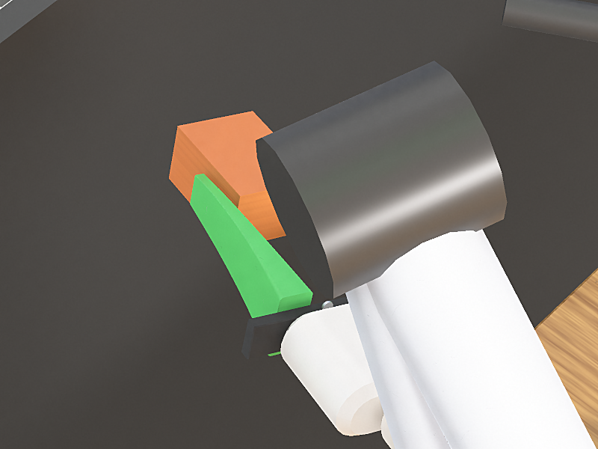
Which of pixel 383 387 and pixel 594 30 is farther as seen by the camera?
pixel 594 30

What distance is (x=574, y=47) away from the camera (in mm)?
1527

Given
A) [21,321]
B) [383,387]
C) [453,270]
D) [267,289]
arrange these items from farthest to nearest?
[21,321], [267,289], [383,387], [453,270]

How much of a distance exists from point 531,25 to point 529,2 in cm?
1.3

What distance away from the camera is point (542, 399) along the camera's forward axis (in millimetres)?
624

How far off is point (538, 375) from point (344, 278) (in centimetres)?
7.9

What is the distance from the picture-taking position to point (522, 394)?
0.620m

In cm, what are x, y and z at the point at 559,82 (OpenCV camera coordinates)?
(21.4, -11.6, 154.2)

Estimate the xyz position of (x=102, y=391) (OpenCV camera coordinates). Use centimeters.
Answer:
(-13.5, 11.5, 129.3)

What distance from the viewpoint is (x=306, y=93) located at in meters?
1.275

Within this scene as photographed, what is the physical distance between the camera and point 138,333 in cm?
128.6

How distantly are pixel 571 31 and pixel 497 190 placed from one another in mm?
507

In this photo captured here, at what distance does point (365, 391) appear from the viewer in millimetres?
750

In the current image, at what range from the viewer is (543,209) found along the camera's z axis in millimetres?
1654

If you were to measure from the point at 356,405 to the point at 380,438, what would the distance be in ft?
3.037

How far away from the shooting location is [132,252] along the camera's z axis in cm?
122.8

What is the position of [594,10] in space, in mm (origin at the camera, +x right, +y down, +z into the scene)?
(170, -123, 1083)

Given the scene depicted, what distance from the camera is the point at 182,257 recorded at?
1.274m

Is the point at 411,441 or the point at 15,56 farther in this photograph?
the point at 15,56

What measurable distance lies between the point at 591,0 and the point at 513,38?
3.85 inches

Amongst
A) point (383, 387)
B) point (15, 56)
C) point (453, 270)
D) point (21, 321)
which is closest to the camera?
point (453, 270)

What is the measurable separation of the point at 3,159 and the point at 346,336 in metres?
0.374
